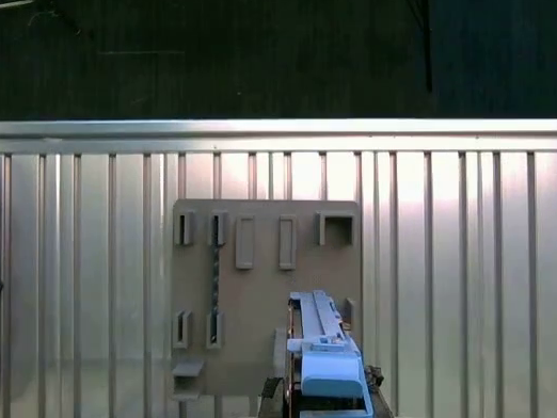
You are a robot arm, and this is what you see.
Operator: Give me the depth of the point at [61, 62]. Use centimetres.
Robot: It's roughly 133.4 centimetres from the lens.
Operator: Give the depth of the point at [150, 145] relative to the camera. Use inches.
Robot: Roughly 18.9 inches.
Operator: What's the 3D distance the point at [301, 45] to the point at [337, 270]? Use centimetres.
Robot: About 102.2 centimetres, straight-line.
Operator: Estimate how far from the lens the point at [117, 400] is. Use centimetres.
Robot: I'd estimate 47.0 centimetres.
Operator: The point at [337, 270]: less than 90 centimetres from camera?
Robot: yes
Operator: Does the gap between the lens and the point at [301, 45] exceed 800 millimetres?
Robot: yes
